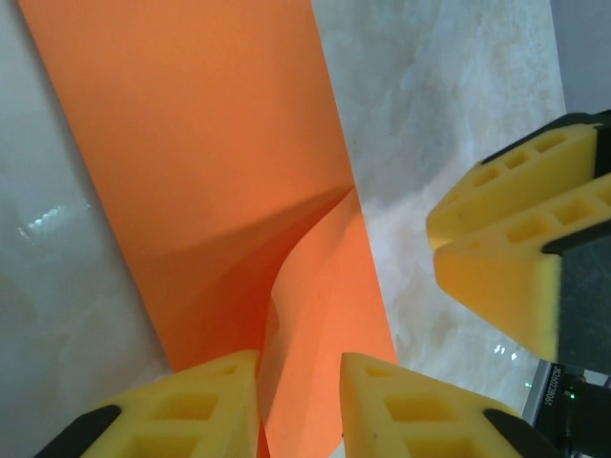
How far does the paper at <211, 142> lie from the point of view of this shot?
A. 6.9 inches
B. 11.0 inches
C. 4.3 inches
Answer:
C
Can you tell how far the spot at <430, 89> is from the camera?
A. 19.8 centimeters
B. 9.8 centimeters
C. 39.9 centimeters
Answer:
A
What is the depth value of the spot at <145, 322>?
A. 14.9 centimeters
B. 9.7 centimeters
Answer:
B
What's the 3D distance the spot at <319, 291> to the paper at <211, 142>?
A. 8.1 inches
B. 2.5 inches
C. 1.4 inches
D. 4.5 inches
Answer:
B
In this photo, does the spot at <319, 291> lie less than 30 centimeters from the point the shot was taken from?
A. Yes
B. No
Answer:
A
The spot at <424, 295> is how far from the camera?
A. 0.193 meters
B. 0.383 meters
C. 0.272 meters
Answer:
A
